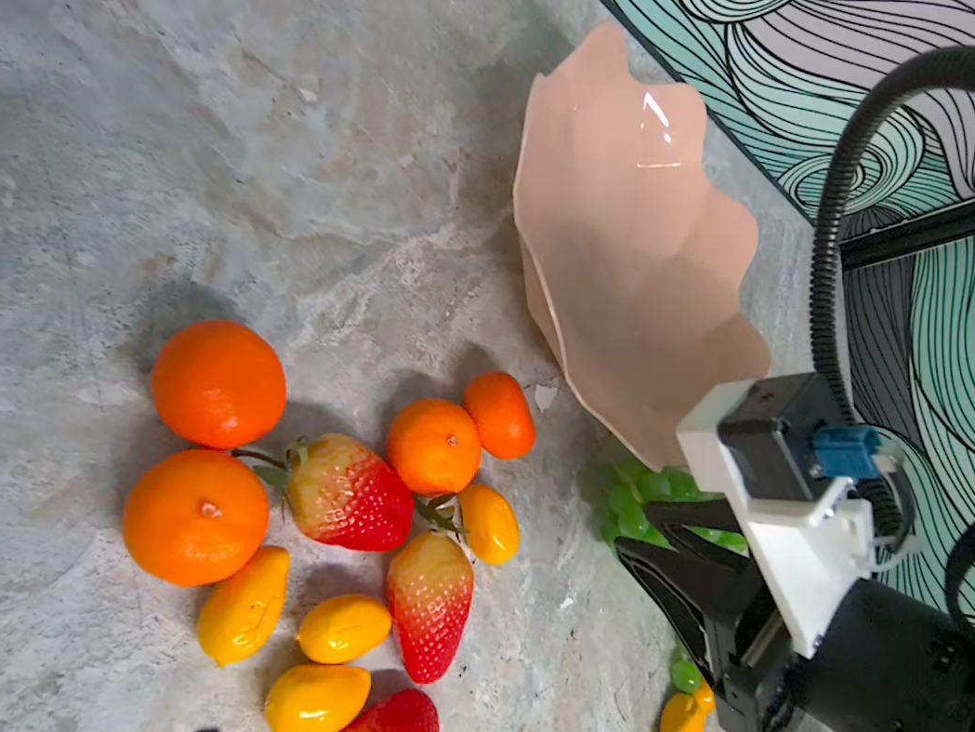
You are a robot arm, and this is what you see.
The red strawberry seen at 430,571 measures thirty-four millimetres across.
Relative to the camera, the pink fruit bowl sits at a depth of four hundred forty-five millimetres.
A string stretched from the red strawberry seen at 430,571 to the pink fruit bowl seen at 635,242 would measure two hundred seventy-four millimetres.
